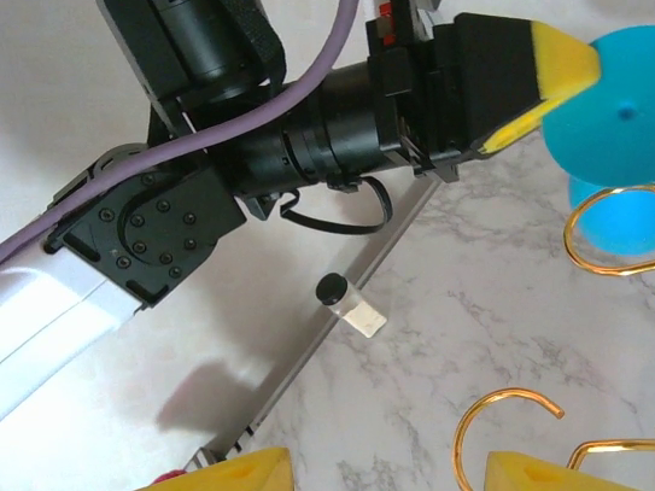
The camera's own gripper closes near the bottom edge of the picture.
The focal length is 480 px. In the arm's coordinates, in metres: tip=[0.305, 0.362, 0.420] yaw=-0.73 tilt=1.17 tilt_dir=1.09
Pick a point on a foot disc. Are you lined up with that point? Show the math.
Foot disc: at (633, 105)
Spot straight below the gripper: below the image
Offset right in the image ≈ 0.085 m
Offset up in the image ≈ 0.171 m
Image right, in the arm's axes = (cos(yaw), sin(yaw)) = (cos(-0.73), sin(-0.73)) = (0.745, -0.667)
Image up, in the arm's axes = (-sin(yaw), cos(yaw)) = (0.667, 0.745)
Move = offset right * image right + offset up * image up = 0.085 * (0.745, -0.667) + 0.171 * (0.667, 0.745) = (0.177, 0.071) m
Target = tip + move = (0.305, 0.362) + (0.177, 0.071) = (0.482, 0.433) m
Length of the move = sqrt(0.177^2 + 0.071^2) = 0.191 m
Lined up (within 0.02 m)? 0.191 >= 0.02, so no
